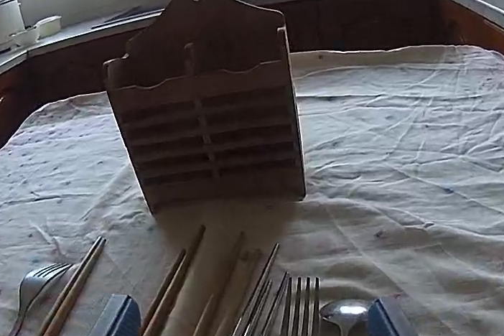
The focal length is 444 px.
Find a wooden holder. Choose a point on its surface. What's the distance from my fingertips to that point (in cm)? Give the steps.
Where the fingertips would meet: at (254, 310), depth ~ 12.9 cm
Wooden holder: at (206, 120), depth ~ 34.4 cm
Forward = object depth - fingertip depth = 34.4 - 12.9 = 21.5 cm
Right of the fingertips ~ -3.6 cm
Down from the fingertips ~ -9.0 cm
Straight-line distance = sqrt(forward**2 + right**2 + down**2) = sqrt(21.5**2 + (-3.6)**2 + (-9.0)**2) = 23.6 cm
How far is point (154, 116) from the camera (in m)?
0.344
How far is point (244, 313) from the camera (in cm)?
26.5
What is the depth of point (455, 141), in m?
0.396
